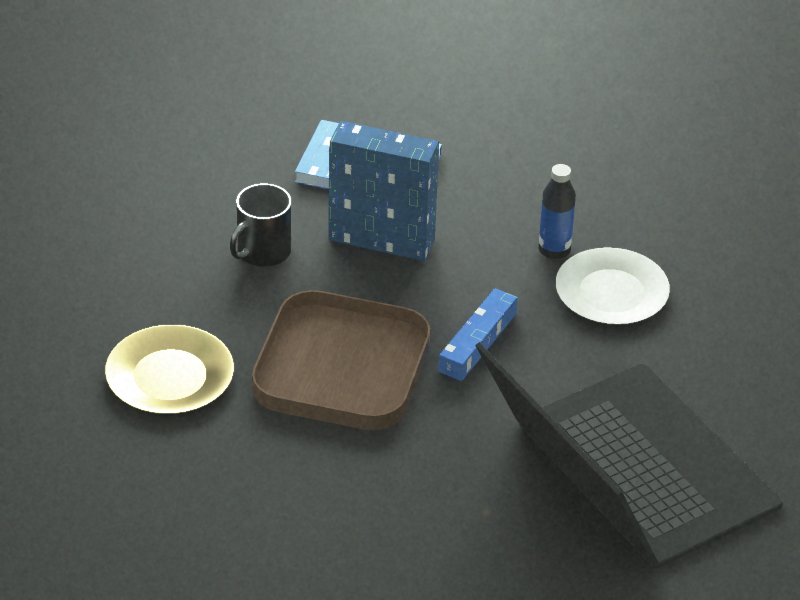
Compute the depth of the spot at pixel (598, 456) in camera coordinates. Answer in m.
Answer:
4.00m
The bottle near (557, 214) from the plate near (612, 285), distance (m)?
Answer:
0.14m
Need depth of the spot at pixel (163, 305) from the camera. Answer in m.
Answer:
4.24m
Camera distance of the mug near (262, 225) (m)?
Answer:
4.25m
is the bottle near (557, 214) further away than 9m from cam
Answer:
No
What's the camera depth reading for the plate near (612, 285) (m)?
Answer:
4.29m
